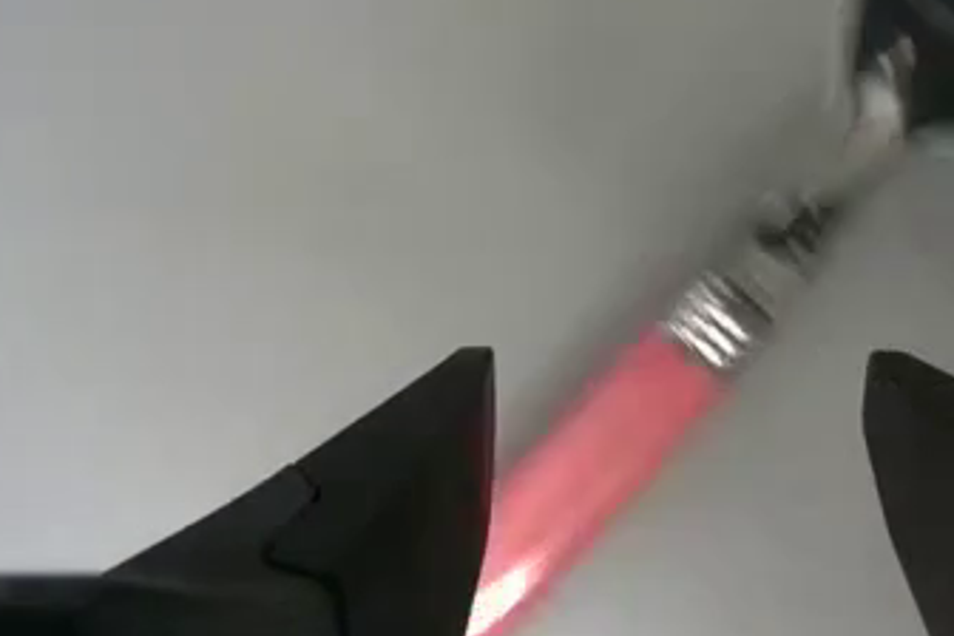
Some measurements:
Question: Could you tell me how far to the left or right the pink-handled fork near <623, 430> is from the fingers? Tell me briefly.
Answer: Just about 0.7 cm to the left.

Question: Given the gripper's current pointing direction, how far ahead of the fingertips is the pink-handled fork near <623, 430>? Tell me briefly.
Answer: That'd be 1.0 cm.

